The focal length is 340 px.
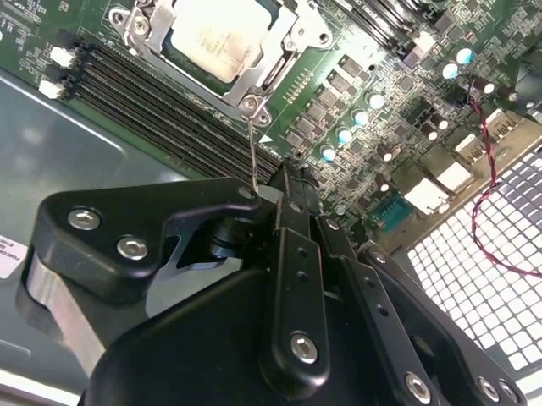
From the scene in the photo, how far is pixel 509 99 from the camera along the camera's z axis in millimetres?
184

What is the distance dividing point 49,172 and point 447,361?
0.229 metres

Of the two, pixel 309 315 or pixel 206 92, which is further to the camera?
pixel 206 92

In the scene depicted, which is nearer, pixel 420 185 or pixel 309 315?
pixel 309 315

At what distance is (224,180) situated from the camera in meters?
0.110

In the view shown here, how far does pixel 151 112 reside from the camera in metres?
0.201

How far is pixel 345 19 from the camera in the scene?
17.4 centimetres

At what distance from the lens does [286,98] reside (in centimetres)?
19.7

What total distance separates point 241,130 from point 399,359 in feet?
0.539

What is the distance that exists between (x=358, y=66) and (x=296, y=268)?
14.0 cm

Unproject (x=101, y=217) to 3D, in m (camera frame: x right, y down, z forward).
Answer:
(-0.037, 0.004, 0.073)

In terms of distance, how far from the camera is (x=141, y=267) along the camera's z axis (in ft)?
0.219

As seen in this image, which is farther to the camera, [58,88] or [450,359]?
[58,88]

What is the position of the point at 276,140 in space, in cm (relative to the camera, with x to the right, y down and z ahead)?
(0.4, -3.8, 21.1)

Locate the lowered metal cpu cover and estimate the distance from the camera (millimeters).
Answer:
[263, 72], 184 millimeters

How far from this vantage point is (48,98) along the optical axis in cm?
19.6

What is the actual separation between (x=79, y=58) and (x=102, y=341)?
6.68 inches

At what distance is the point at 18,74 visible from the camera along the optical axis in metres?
0.191
